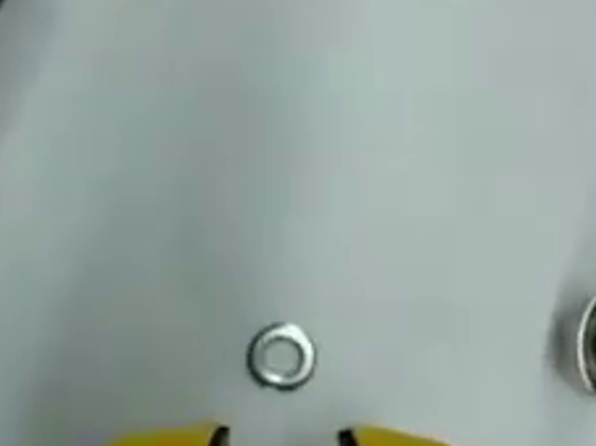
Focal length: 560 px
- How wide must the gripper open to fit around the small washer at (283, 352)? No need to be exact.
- 0.02 m
